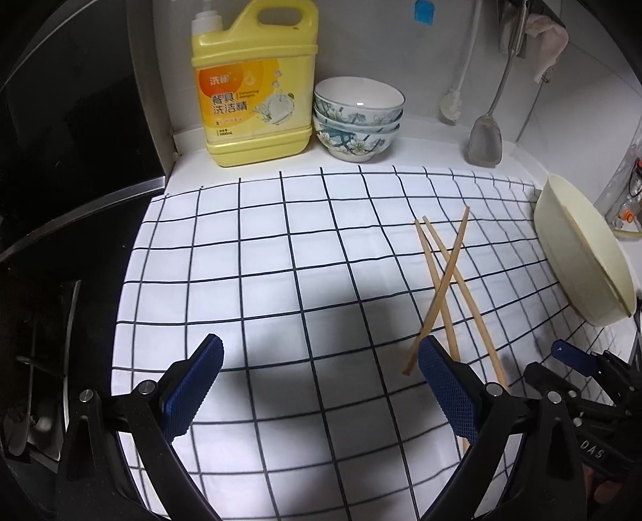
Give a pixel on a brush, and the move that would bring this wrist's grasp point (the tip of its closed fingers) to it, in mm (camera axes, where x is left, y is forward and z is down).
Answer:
(454,108), offset (-244, 201, -326)

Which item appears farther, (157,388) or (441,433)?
(441,433)

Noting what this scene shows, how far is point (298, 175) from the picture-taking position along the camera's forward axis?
267mm

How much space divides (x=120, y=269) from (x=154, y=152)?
15.6 cm

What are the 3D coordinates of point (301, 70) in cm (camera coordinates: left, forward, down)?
(2.1, 20.8, -21.9)

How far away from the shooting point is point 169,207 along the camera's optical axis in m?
0.23

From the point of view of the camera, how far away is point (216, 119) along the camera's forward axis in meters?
0.23

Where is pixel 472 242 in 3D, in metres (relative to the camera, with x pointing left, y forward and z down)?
(-0.178, 0.250, -0.031)

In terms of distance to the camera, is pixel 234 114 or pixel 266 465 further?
pixel 234 114

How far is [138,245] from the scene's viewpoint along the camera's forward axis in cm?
19.7

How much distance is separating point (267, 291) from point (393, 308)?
10.5 cm

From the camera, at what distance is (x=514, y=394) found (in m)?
0.15

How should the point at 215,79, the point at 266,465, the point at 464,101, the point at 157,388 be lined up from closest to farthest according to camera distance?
the point at 157,388, the point at 266,465, the point at 215,79, the point at 464,101

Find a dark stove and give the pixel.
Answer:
(60, 225)

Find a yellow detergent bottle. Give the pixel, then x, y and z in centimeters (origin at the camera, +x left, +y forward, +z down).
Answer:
[253, 88], at (7.3, 20.7, -19.4)

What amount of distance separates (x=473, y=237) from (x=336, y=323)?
0.20 meters

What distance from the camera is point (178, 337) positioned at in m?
0.17

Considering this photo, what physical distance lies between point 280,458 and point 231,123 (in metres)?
0.32

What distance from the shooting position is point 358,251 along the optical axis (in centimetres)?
22.7

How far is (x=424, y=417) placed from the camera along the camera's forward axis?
14.7 centimetres

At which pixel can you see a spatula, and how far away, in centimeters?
[486,136], 31.5 centimeters
